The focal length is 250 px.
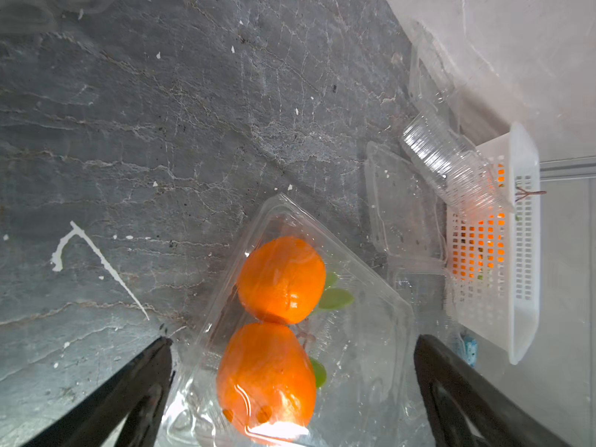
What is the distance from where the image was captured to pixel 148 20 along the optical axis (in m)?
0.155

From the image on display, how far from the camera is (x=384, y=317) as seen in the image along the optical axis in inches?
13.49

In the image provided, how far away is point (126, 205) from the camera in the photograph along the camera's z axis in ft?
0.498

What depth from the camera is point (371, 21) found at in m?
0.311

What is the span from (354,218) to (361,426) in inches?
9.37

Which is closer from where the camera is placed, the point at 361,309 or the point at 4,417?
the point at 4,417

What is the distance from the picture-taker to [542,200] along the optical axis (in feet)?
2.043

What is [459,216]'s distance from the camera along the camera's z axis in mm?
443

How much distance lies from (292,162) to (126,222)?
0.140 meters

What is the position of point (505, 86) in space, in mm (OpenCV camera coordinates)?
(368, -229, 438)

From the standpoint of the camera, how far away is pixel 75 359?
13.9 centimetres

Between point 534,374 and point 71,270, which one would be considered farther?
point 534,374

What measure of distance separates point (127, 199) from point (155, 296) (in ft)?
0.199

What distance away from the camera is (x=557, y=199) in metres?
0.602

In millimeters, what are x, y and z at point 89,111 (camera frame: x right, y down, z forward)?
(-118, -60, 139)

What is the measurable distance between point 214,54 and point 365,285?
27.3cm

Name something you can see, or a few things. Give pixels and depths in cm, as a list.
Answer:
- oranges (281, 279): 15.6 cm
- container (365, 328): 31.5 cm

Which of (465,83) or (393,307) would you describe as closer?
(393,307)
